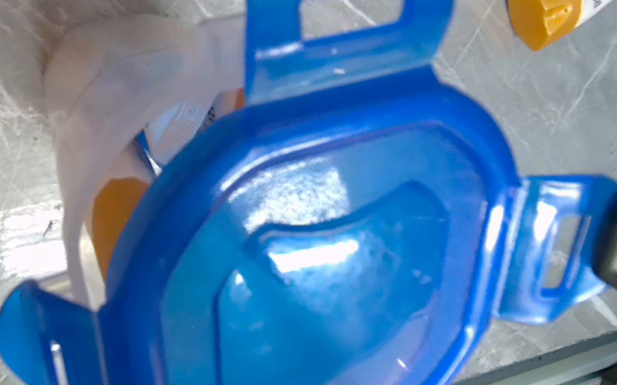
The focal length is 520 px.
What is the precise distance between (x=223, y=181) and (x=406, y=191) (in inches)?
1.39

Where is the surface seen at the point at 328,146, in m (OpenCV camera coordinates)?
(0.002, -0.007, 0.083)

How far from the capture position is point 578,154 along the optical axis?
1.239 feet

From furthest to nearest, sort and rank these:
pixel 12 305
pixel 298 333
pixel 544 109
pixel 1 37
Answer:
pixel 544 109 → pixel 1 37 → pixel 298 333 → pixel 12 305

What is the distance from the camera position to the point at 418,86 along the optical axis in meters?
0.091

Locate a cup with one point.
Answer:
(99,97)

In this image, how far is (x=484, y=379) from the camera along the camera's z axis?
42.5cm

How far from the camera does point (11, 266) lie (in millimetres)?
211

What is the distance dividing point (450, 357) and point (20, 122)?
6.71 inches

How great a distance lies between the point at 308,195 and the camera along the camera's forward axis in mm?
85

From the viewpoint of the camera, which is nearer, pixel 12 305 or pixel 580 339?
pixel 12 305

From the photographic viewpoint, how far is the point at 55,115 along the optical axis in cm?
18.0

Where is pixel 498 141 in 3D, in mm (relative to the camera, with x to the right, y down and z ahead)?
(31, -9, 104)

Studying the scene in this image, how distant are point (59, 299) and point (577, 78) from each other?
34.0 centimetres

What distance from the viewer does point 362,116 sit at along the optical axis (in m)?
0.085

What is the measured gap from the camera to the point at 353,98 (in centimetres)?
8.5

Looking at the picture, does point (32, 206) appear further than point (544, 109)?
No

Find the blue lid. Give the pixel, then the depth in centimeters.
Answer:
(299, 270), 9.0 centimeters

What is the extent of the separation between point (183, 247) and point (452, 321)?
0.064 m
